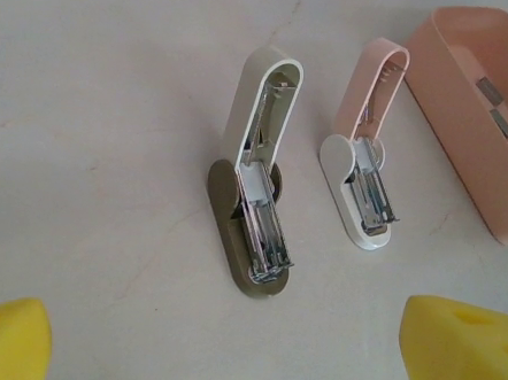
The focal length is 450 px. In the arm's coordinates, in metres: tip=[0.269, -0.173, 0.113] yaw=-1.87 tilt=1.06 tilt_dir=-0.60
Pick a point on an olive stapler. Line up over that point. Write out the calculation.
Olive stapler: pixel (254, 187)
Spot straight below the gripper: (106, 365)
Error right in the picture ~ 0.055 m
Error up in the picture ~ 0.077 m
Picture right, in the arm's axes = (cos(yaw), sin(yaw)) = (cos(-1.87), sin(-1.87)) = (-0.295, -0.956)
Picture up, in the arm's axes = (-sin(yaw), cos(yaw)) = (0.956, -0.295)
Move = error right * picture right + error up * picture up = 0.055 * (-0.295, -0.956) + 0.077 * (0.956, -0.295) = (0.057, -0.075) m
New position = tip + move = (0.269, -0.173) + (0.057, -0.075) = (0.326, -0.248) m
Length of the move = sqrt(0.057**2 + (-0.075)**2) = 0.094 m
Already lined up (within 0.02 m)? 0.094 >= 0.02, so no
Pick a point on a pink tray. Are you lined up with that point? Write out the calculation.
Pink tray: pixel (459, 159)
Spot straight below the gripper: (106, 365)
Error right in the picture ~ 0.229 m
Error up in the picture ~ 0.139 m
Picture right, in the arm's axes = (cos(yaw), sin(yaw)) = (cos(-1.87), sin(-1.87)) = (-0.295, -0.956)
Picture up, in the arm's axes = (-sin(yaw), cos(yaw)) = (0.956, -0.295)
Move = error right * picture right + error up * picture up = 0.229 * (-0.295, -0.956) + 0.139 * (0.956, -0.295) = (0.065, -0.260) m
New position = tip + move = (0.269, -0.173) + (0.065, -0.260) = (0.334, -0.433) m
Length of the move = sqrt(0.065**2 + (-0.260)**2) = 0.268 m
Lined up (within 0.02 m)? 0.268 >= 0.02, so no
